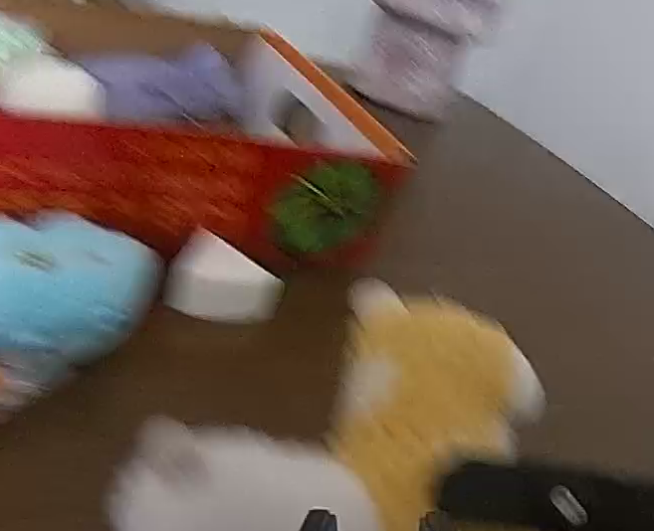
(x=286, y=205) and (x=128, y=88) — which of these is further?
(x=128, y=88)

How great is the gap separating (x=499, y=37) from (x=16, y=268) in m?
0.814

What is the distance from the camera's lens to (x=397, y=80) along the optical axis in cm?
73.1

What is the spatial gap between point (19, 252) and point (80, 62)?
0.902 ft

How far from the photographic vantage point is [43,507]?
21.0 centimetres

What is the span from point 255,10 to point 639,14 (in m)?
0.956

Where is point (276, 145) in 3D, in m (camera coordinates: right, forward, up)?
(-0.024, 0.339, 0.055)

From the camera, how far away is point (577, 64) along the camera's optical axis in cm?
82.0

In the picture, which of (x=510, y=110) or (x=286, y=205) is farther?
(x=510, y=110)

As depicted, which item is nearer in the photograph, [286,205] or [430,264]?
[286,205]

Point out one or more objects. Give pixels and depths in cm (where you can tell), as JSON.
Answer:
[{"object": "red box", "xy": [69, 177], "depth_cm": 30.5}, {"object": "plush toy", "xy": [387, 436]}]

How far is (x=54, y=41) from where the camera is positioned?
0.478m

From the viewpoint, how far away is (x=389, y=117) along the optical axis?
2.353 ft

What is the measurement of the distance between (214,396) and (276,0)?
1.310m

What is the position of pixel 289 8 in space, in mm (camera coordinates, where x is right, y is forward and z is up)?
(-79, 1405, 506)

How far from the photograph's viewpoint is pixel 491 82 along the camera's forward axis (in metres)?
0.940

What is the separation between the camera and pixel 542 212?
0.623 m

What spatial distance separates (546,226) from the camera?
0.594 meters
